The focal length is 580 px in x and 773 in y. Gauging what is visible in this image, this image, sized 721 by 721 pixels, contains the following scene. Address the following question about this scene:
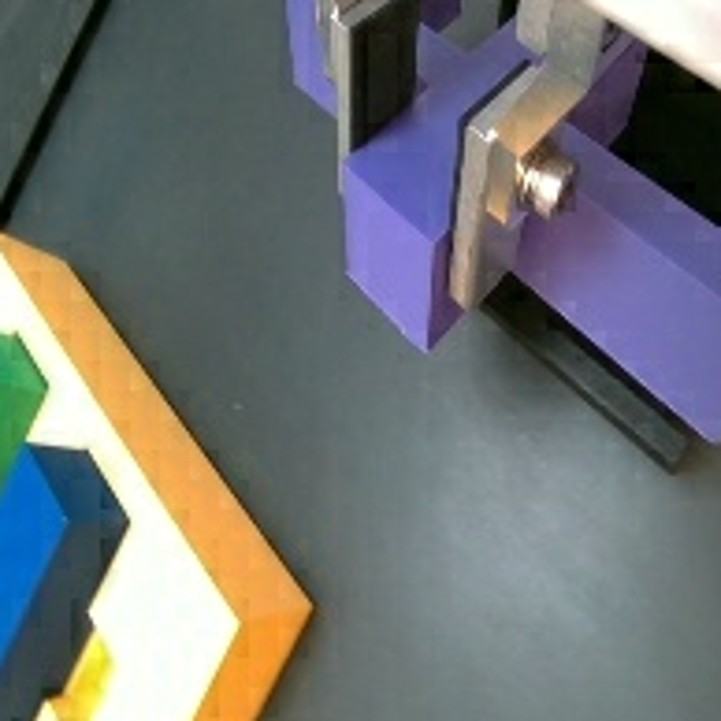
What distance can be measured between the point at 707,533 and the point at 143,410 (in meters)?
0.238

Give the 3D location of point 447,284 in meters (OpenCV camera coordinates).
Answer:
(0.024, -0.015, 0.156)

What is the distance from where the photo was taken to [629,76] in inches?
7.66

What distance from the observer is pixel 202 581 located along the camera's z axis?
0.708ft

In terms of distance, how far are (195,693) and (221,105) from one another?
8.88 inches

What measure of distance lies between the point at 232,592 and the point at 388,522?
0.215 feet

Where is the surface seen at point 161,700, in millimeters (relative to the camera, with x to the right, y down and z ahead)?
(-72, 93, 216)

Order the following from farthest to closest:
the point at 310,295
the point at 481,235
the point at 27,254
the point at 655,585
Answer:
the point at 27,254 → the point at 310,295 → the point at 655,585 → the point at 481,235

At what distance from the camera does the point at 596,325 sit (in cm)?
16.2

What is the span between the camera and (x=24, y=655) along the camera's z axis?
0.226 m

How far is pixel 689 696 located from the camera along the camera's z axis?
18.7 centimetres

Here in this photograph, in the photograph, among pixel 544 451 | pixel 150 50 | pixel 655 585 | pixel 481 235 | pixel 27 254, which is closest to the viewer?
pixel 481 235

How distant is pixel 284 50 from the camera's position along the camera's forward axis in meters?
0.308

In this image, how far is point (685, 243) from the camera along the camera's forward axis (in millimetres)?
141

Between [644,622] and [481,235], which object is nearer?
[481,235]

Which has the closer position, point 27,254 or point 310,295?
point 310,295

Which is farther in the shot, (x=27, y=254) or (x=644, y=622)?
(x=27, y=254)

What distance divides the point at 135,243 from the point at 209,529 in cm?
15.7

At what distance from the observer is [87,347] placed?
290 millimetres

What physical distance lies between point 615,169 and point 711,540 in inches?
4.06

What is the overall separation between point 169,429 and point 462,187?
199mm

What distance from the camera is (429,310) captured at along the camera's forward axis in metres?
0.154

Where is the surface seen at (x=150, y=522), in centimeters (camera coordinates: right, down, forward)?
(-8.2, 4.7, 23.1)
